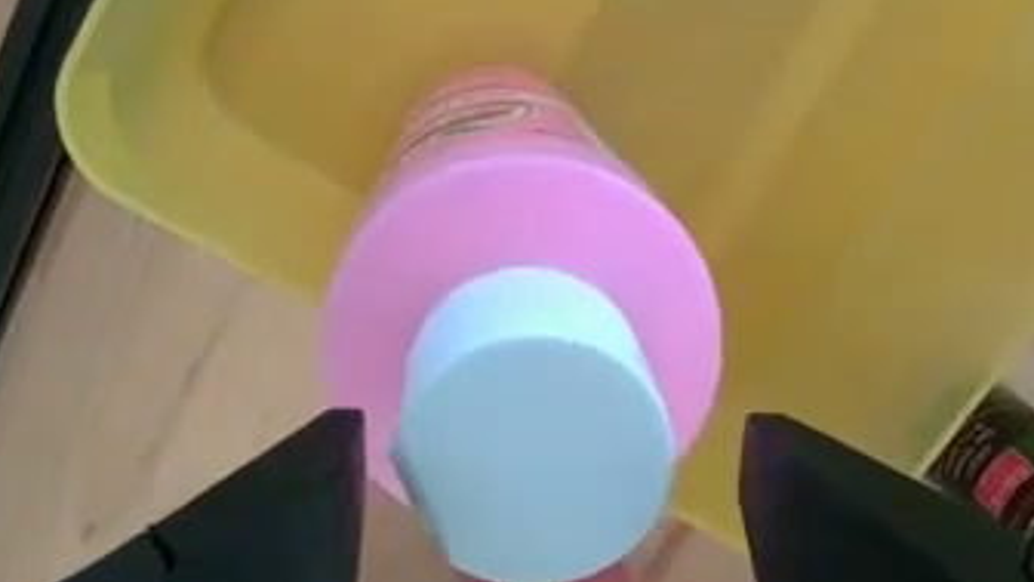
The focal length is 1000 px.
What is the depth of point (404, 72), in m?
0.245
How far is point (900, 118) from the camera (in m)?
0.249
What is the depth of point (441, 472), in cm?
9.4
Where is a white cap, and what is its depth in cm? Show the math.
Location: (537, 423)
Endpoints: (467, 285), (588, 575)
Size in the image = √((588 - 467)² + (575 - 285)²) = 314 px
Physical size ≈ 3.1 cm
Depth = focal length · physical size / size in the image = 1000 · 3.1 / 314 = 9.9 cm
